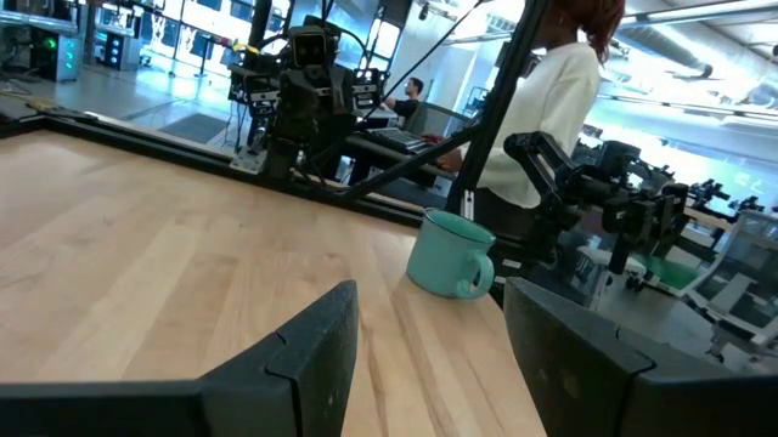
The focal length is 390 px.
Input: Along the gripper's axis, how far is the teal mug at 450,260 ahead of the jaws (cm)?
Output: 37.9 centimetres.
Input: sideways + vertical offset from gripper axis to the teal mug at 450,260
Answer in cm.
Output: Move 6.6 centimetres to the right and 17.1 centimetres down.
